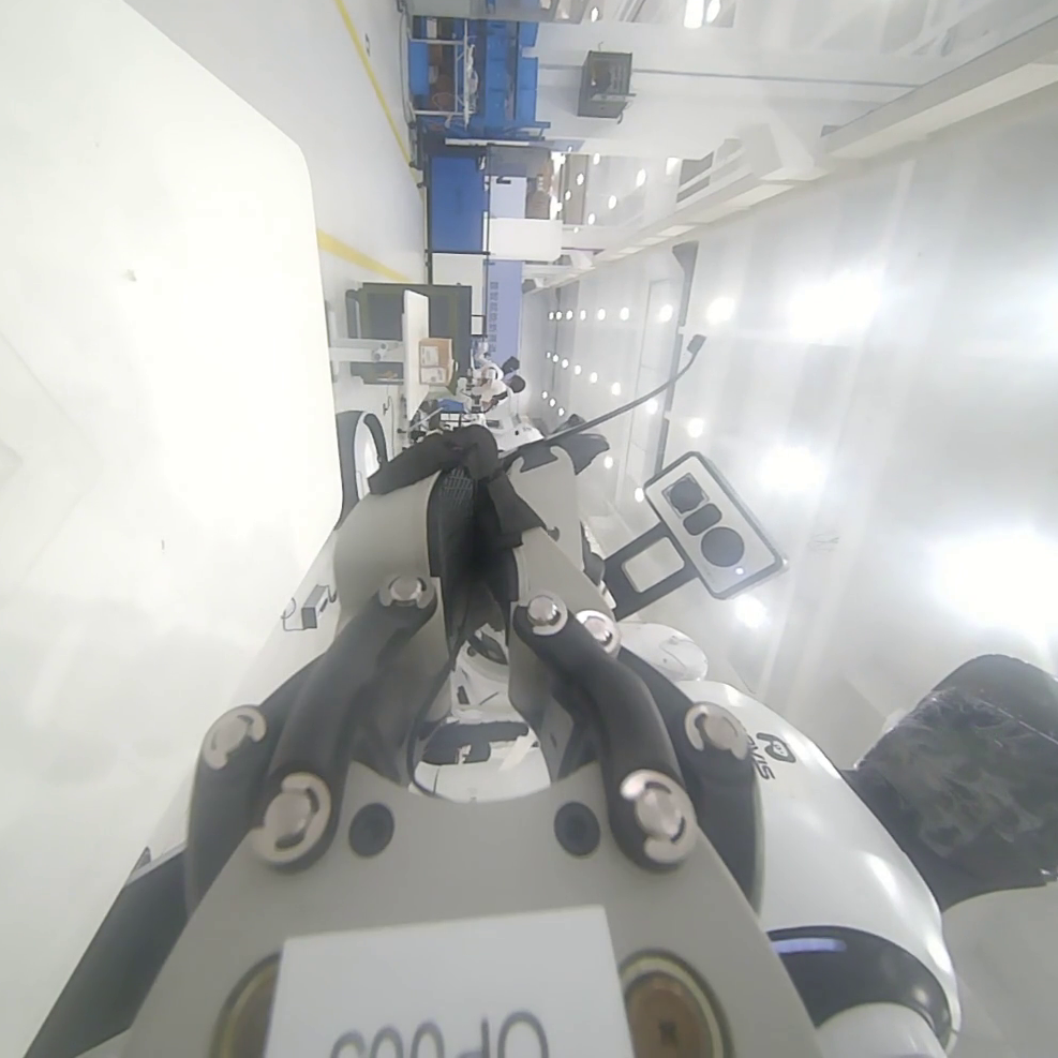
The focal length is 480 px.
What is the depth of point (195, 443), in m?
0.443
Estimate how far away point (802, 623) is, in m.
4.661
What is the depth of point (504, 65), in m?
4.564
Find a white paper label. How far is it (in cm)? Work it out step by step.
Pixel: (530, 985)
Opposite edges: (279, 982), (619, 982)
Size in pixels = 619 - 279 = 340 px
Actual size ≈ 3.4 cm
Depth = focal length * actual size / size in pixels = 480 * 3.4 / 340 = 4.8 cm
